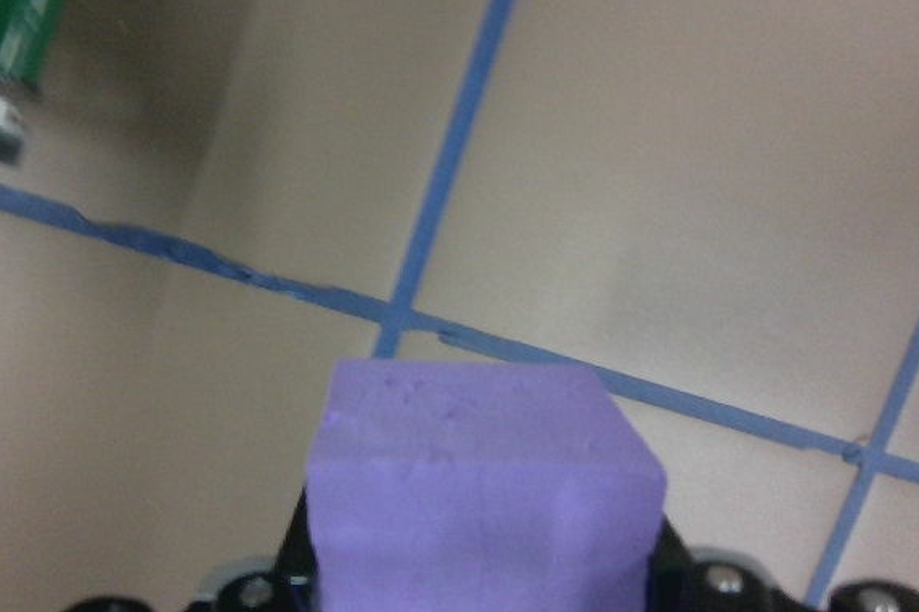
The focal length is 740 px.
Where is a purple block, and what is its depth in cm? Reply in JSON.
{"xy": [482, 493], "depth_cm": 12.4}
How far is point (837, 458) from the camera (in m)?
0.347
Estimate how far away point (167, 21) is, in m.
0.286
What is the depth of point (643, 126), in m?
0.314
